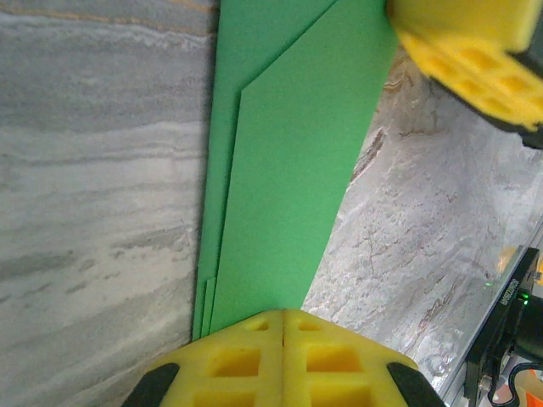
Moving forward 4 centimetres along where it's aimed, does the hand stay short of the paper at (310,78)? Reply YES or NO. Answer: NO
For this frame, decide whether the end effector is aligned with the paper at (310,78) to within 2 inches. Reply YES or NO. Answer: NO
